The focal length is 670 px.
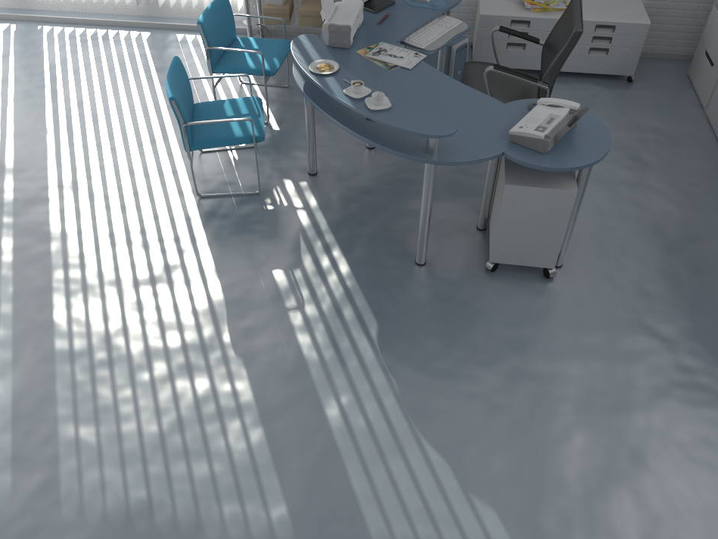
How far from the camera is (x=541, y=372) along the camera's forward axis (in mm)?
3257

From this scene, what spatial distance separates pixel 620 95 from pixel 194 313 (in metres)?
3.60

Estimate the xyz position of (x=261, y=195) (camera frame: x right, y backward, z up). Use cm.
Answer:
(-61, -420, 46)

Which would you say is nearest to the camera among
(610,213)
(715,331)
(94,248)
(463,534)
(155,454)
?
(463,534)

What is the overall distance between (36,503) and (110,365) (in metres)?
0.72

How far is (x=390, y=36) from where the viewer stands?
162 inches

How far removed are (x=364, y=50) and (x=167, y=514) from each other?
108 inches

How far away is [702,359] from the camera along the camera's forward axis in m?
3.33

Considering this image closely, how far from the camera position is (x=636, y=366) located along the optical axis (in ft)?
10.8

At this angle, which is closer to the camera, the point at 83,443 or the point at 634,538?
the point at 634,538

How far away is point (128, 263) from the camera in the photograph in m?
3.76

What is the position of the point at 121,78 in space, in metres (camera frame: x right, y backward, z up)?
(-1.87, -5.23, 1.50)

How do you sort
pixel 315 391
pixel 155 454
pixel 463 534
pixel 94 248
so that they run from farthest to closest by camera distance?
pixel 94 248 → pixel 315 391 → pixel 155 454 → pixel 463 534

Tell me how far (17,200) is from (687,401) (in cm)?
393

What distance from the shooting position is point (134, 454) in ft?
9.59

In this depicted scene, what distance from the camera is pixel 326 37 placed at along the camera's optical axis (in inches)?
157

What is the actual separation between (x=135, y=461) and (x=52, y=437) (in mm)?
410

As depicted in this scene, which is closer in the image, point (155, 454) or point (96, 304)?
point (155, 454)

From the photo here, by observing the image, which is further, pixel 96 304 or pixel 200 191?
pixel 200 191

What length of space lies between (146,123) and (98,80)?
0.78m

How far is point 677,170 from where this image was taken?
442 centimetres

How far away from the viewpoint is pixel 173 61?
3.98 metres

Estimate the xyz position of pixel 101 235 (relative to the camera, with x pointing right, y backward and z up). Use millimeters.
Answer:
(-1515, -3924, 198)
